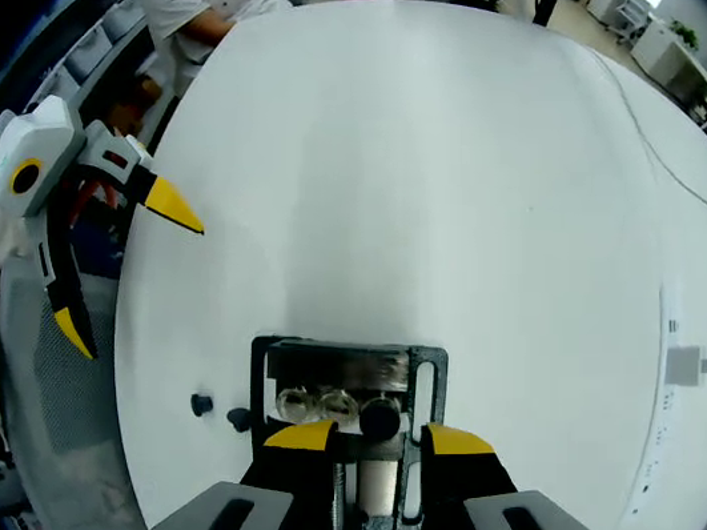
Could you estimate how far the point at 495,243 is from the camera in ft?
0.634

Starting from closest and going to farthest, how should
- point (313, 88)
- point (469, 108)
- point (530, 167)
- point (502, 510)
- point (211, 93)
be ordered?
point (502, 510) < point (530, 167) < point (469, 108) < point (313, 88) < point (211, 93)

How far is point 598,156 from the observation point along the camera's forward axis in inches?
7.97

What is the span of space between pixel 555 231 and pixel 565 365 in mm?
111

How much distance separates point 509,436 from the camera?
0.518 feet

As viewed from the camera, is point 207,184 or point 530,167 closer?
point 530,167

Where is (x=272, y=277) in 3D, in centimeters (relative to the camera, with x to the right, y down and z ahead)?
(-6.1, 0.9, 20.5)

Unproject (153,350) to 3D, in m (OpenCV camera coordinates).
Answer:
(-0.185, 0.072, 0.203)

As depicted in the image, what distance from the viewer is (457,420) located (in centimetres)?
16.7

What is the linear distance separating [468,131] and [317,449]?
10.11 inches

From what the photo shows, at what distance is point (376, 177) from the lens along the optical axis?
0.215 m

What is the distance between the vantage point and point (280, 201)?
0.719 ft

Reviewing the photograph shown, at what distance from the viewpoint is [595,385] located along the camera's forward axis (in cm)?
15.5

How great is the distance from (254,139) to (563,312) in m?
0.309

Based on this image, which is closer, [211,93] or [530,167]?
[530,167]

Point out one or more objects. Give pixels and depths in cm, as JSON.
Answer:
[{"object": "stopper", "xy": [381, 414], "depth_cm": 11.1}]

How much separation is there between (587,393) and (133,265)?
17.27 inches

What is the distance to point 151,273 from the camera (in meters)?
0.221
